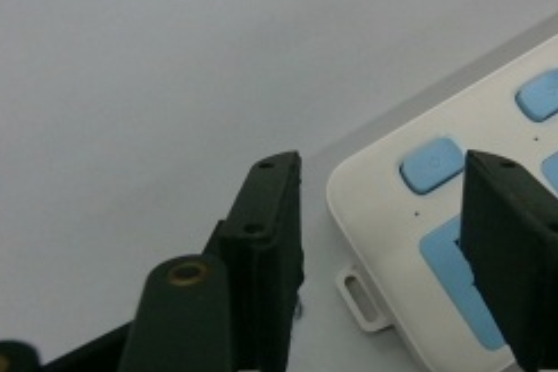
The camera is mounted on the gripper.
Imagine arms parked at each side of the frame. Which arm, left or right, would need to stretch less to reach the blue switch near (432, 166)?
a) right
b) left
a)
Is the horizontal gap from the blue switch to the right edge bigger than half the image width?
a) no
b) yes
a)
